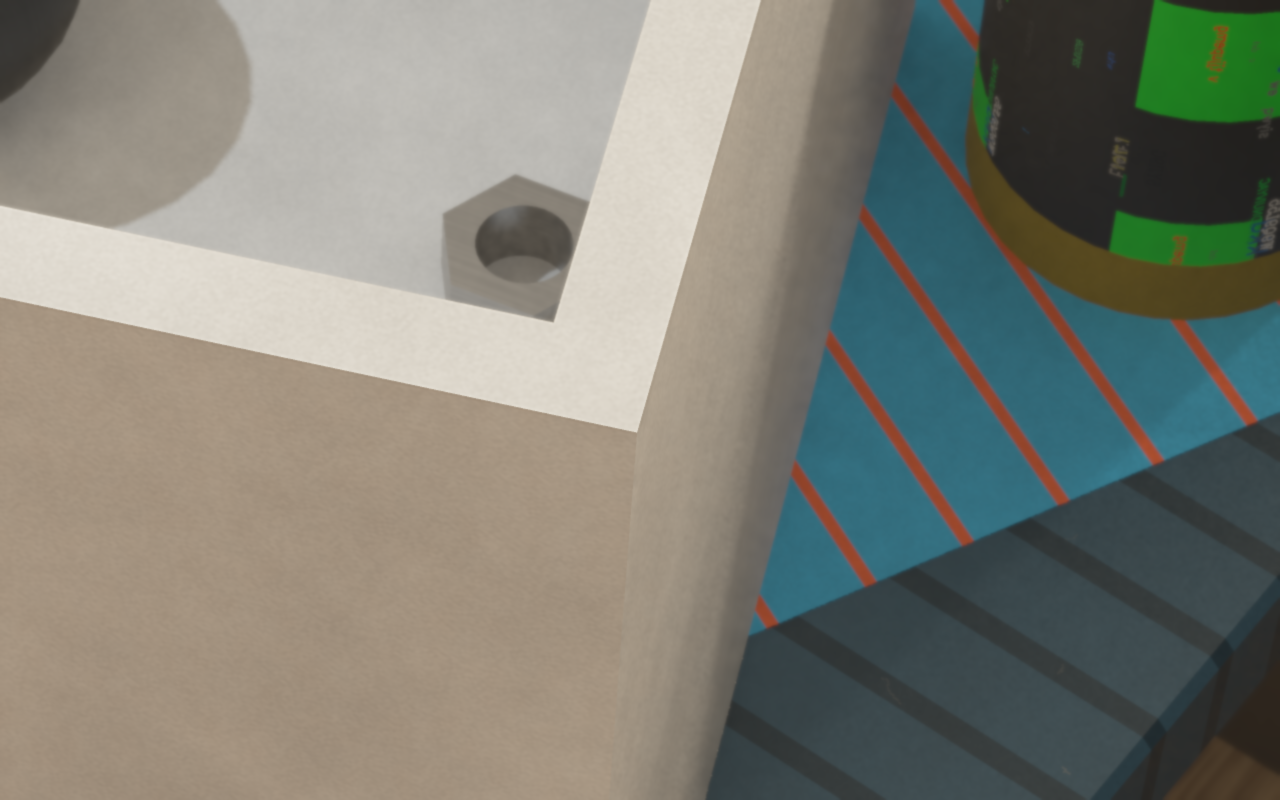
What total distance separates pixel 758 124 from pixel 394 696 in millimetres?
89

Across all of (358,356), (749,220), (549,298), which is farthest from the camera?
(549,298)

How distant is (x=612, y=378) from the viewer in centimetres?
68.2

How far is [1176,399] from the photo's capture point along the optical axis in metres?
0.959

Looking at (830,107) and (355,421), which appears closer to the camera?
(355,421)

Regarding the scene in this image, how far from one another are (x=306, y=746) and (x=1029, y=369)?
0.244m

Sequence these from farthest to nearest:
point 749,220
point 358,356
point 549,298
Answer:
point 549,298 > point 749,220 > point 358,356

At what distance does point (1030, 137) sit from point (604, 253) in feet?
0.879

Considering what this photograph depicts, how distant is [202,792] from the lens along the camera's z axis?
0.763 metres

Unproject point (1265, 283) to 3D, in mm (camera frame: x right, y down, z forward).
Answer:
(104, -19, 966)

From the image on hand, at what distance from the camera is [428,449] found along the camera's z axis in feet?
2.264

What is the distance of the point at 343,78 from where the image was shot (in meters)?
0.988

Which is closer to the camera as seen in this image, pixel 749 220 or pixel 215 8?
pixel 749 220

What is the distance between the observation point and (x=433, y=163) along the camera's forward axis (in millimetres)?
978

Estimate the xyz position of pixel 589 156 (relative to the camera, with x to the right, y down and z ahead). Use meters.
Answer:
(-0.009, -0.041, 0.980)

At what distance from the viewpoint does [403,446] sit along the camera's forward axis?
0.691m

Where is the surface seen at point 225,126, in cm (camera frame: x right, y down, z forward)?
(-7.0, -4.6, 98.1)

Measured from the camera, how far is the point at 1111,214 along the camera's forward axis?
0.951 m

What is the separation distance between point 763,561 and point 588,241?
0.780 ft

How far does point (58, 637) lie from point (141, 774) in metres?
0.030

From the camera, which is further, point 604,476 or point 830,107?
point 830,107

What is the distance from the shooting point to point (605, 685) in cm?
72.2

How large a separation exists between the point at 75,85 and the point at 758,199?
239 millimetres
